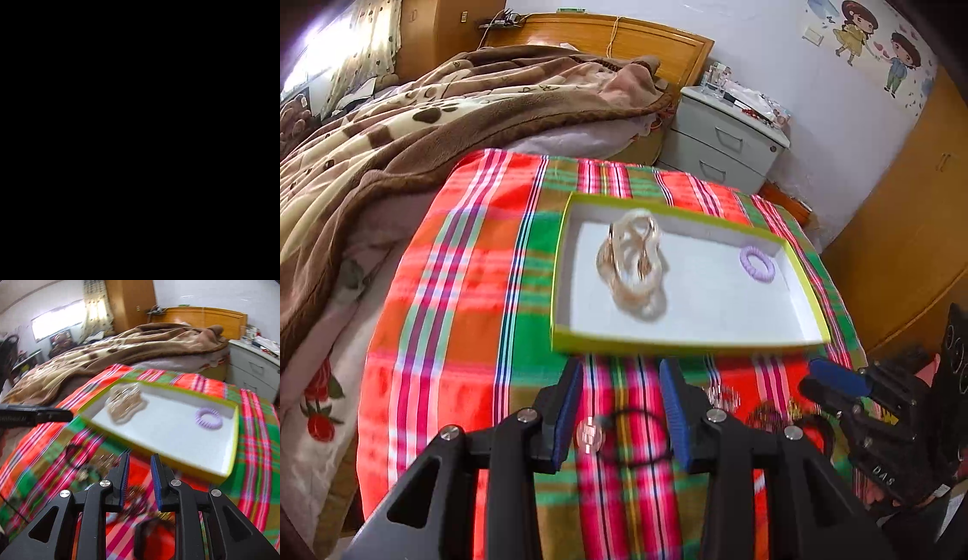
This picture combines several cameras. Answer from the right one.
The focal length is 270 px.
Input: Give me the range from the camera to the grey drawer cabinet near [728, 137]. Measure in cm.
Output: 72.1 centimetres
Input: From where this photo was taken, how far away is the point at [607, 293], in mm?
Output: 221 millimetres
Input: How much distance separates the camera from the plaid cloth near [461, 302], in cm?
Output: 18.4 centimetres
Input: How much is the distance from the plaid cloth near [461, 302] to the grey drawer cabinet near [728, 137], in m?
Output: 0.902 metres
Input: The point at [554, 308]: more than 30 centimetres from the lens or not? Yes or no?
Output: No
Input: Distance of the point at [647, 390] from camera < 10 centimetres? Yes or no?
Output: No
